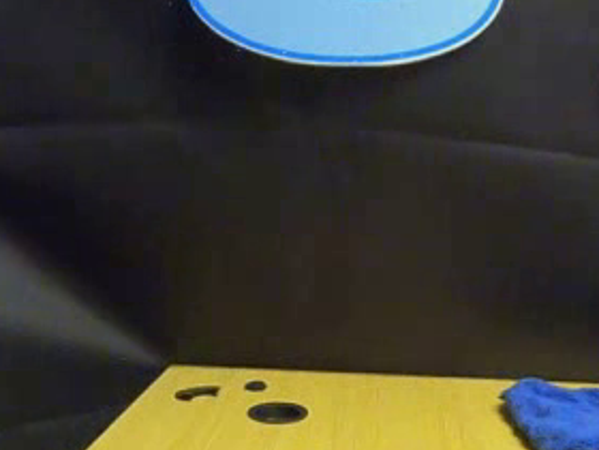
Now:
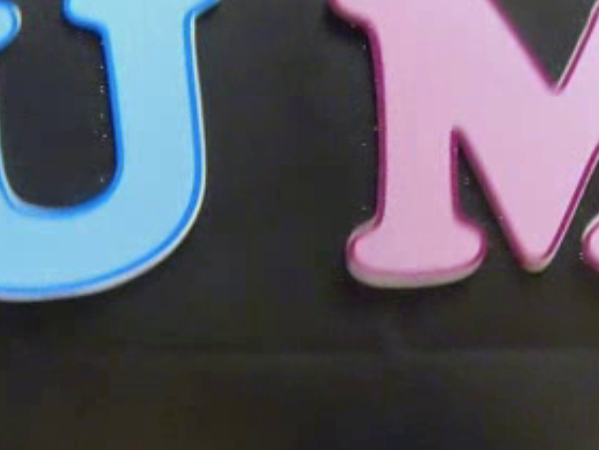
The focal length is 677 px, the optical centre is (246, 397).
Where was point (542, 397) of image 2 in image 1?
out of view
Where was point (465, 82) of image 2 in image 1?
out of view
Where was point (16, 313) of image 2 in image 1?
[296, 85]
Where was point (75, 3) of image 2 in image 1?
out of view
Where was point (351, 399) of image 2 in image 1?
out of view
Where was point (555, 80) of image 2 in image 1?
out of view
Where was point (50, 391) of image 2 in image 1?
[311, 171]
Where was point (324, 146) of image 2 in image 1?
out of view
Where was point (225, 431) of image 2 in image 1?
[482, 229]
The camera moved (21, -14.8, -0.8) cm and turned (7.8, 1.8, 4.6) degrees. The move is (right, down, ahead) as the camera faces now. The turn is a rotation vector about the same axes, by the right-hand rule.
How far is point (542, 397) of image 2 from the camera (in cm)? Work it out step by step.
Match in image 1: out of view, so can't triangulate
Depth by eye ≈ 59.1 cm
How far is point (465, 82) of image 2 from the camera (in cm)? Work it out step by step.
Match in image 1: out of view, so can't triangulate
Depth by eye ≈ 48.0 cm
